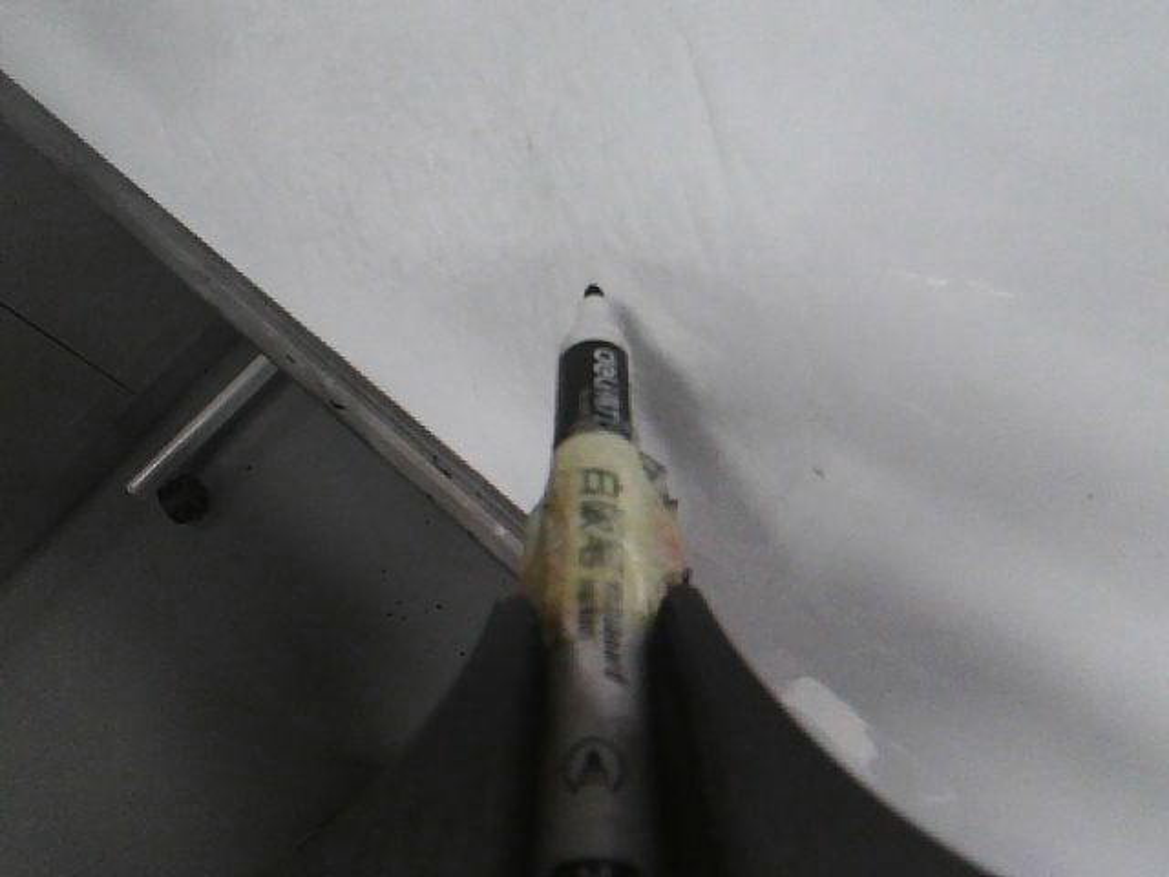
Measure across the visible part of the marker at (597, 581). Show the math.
Physical size: about 2.1 cm
Opposite edges: (523, 581), (674, 581)
Size in pixels = 674 - 523 = 151 px
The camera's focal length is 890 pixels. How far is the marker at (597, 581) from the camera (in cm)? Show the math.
Depth = focal length * physical size / size in pixels = 890 * 2.1 / 151 = 12.4 cm
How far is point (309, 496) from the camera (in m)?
1.26
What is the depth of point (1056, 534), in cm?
16.7
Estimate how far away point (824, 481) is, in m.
0.20
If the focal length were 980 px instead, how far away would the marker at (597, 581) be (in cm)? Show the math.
Depth = focal length * physical size / size in pixels = 980 * 2.1 / 151 = 13.6 cm
